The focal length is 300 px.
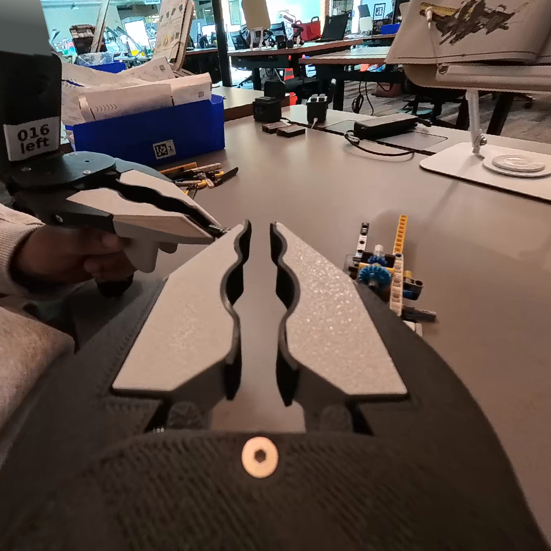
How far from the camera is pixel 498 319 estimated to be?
248 millimetres

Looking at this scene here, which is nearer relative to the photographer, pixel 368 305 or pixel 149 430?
pixel 149 430

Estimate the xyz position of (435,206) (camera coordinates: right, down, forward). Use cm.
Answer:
(20.6, -9.2, 39.0)

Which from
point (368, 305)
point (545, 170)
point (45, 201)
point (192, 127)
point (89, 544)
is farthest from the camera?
point (192, 127)

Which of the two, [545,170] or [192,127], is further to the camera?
[192,127]

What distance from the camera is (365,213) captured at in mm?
385

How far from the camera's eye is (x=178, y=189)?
0.715 ft

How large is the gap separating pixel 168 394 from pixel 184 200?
0.17 meters

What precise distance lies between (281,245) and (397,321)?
2.05 inches

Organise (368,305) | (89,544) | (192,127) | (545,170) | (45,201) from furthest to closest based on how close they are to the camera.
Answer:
(192,127) > (545,170) > (45,201) > (368,305) > (89,544)

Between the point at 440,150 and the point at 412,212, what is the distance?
24.7 centimetres

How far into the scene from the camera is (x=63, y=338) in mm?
204

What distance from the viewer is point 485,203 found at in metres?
0.38

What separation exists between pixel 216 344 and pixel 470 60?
0.47 meters

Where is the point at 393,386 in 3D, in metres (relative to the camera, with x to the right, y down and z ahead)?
(0.025, 0.024, 0.069)

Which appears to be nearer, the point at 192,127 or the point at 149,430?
the point at 149,430

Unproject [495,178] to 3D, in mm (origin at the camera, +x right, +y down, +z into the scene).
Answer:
(313, -141, 431)

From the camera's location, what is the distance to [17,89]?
174mm

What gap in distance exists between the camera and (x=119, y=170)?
23.2cm

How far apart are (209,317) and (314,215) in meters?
0.33

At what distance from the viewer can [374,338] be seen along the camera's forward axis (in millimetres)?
79

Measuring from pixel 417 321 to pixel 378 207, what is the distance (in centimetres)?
19.3

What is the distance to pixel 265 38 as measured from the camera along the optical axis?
2615mm
